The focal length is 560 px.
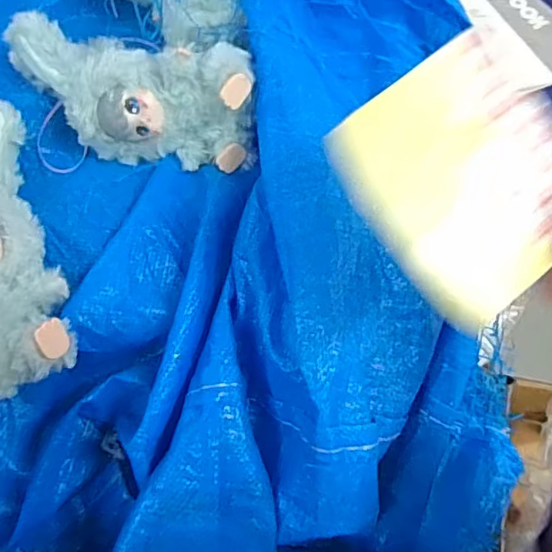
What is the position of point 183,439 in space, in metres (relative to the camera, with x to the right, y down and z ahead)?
(-0.061, 0.107, 0.368)

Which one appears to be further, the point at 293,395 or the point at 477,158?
the point at 293,395

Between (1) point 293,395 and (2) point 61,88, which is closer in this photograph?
(1) point 293,395

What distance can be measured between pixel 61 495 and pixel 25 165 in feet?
0.865

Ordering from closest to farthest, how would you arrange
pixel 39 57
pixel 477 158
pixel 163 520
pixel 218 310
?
1. pixel 477 158
2. pixel 163 520
3. pixel 218 310
4. pixel 39 57

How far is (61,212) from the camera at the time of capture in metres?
0.437

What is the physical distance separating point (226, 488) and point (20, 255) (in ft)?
0.694

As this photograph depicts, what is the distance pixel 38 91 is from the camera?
46.9 centimetres

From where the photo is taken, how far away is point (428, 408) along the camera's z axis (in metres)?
0.451

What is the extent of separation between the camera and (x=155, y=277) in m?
0.421

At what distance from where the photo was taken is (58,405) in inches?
17.01

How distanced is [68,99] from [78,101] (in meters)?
0.011

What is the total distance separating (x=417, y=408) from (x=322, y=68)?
0.277 m

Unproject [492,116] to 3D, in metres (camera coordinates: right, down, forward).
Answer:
(0.109, -0.081, 0.287)

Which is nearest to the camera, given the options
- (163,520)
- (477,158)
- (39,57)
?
(477,158)

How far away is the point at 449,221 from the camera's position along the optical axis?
28.6cm

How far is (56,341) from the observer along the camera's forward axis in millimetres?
354

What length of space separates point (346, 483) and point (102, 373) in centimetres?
19.7

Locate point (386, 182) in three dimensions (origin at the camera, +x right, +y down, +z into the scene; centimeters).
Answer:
(5.4, -4.6, 27.8)

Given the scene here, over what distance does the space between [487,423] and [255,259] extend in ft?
0.805

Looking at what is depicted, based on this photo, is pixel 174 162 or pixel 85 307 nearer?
pixel 85 307

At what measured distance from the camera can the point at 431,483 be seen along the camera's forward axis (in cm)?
47.9

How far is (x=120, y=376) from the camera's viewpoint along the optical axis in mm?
416
